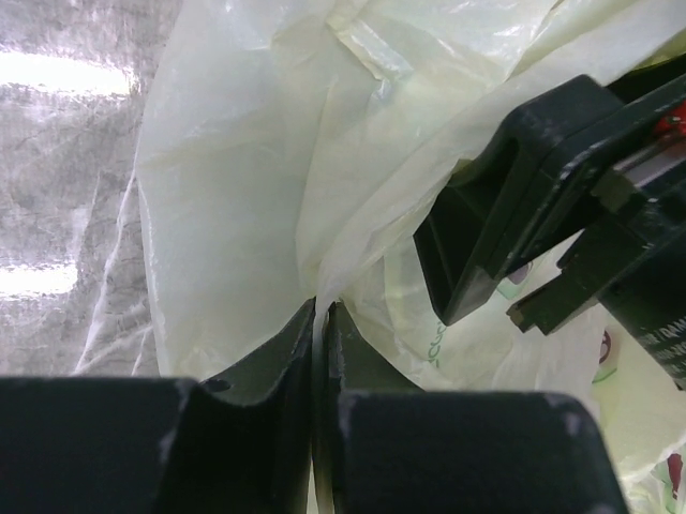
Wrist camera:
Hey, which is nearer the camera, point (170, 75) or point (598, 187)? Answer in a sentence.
Point (598, 187) is the nearer one.
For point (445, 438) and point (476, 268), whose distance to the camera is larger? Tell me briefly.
Farther: point (476, 268)
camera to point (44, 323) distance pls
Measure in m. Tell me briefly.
Roughly 0.159 m.
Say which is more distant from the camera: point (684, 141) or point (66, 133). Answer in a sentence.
It's point (66, 133).
